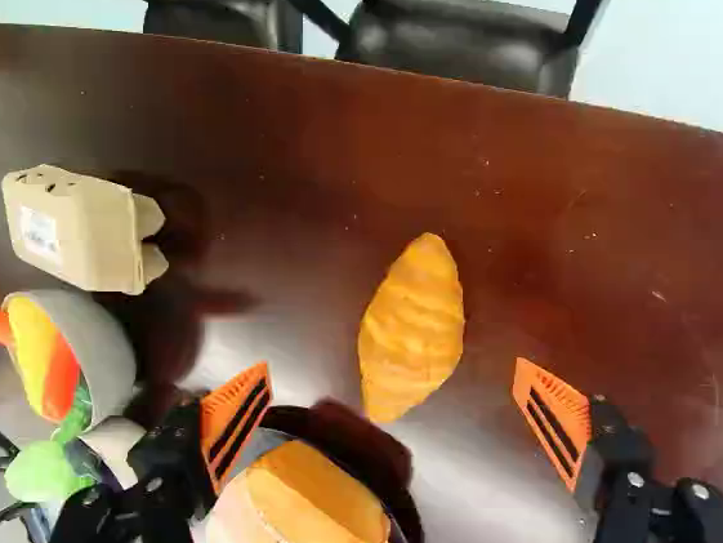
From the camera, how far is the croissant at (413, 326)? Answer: Around 18 centimetres
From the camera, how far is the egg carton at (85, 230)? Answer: Around 27 centimetres
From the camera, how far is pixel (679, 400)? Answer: Around 16 centimetres
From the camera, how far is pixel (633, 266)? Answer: Around 16 centimetres
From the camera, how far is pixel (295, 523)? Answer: Around 25 centimetres
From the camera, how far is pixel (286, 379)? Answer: Around 30 centimetres
